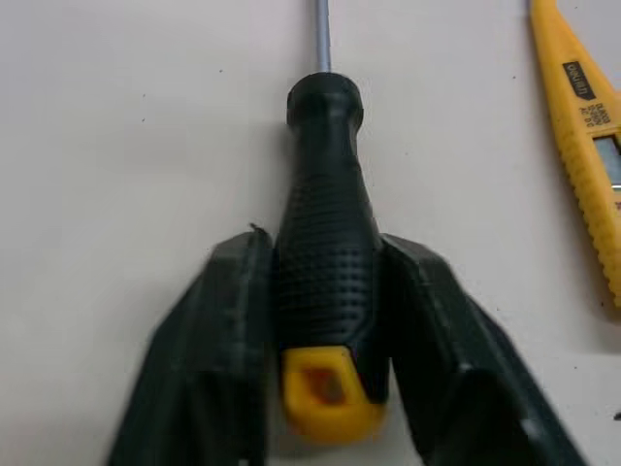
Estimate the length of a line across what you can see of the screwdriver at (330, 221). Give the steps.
Physical size: about 2.1 cm
Endpoints: (282, 224), (373, 219)
Size in the image = sqrt((373 - 282)^2 + (224 - 219)^2) = 91 px
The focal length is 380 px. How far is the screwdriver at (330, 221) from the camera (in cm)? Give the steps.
Depth = focal length * physical size / size in the image = 380 * 2.1 / 91 = 8.8 cm
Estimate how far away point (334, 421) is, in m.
0.07
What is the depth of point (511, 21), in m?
0.14
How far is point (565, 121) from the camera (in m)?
0.12
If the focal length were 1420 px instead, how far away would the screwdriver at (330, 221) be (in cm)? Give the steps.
Depth = focal length * physical size / size in the image = 1420 * 2.1 / 91 = 32.8 cm
